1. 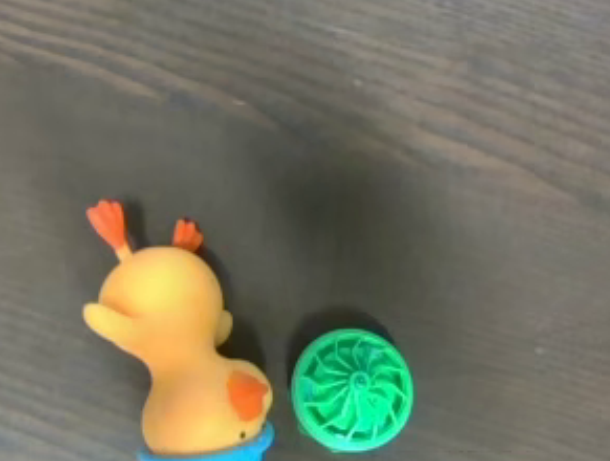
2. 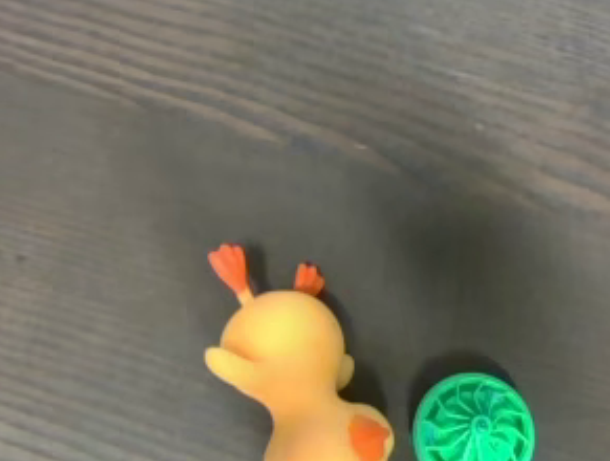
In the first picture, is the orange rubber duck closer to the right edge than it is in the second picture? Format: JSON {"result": "no"}
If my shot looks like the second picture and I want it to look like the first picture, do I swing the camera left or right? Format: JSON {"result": "right"}
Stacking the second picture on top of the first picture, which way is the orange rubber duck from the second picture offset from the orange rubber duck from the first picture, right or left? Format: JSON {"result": "right"}
